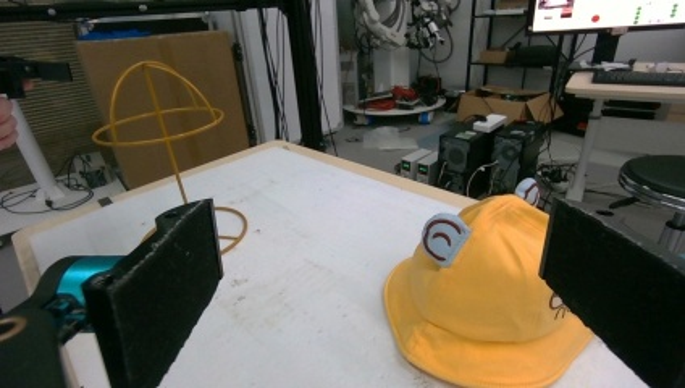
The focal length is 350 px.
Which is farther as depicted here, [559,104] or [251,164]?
[559,104]

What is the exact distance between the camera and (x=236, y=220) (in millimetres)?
575

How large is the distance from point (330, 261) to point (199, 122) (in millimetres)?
1862

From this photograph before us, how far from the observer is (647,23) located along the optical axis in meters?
1.300

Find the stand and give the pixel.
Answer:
(163, 122)

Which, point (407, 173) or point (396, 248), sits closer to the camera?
point (396, 248)

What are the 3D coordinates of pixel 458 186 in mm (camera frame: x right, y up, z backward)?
(587, 32, -1788)

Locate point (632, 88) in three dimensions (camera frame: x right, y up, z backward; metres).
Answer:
(0.972, 0.352, -1.168)

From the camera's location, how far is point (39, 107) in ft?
6.964

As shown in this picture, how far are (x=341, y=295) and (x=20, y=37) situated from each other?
9.215 feet

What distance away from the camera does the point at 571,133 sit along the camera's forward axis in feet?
8.565

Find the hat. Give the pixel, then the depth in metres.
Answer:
(491,309), 0.286 metres

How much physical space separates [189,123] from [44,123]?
38.28 inches

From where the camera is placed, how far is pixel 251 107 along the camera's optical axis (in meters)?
2.254

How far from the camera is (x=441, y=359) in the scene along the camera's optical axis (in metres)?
0.306

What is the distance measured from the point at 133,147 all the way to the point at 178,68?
19.36 inches

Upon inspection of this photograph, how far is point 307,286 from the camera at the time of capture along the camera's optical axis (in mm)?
425

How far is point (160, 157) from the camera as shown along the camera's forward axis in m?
1.976

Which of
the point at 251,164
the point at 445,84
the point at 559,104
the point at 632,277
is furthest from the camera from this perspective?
the point at 445,84
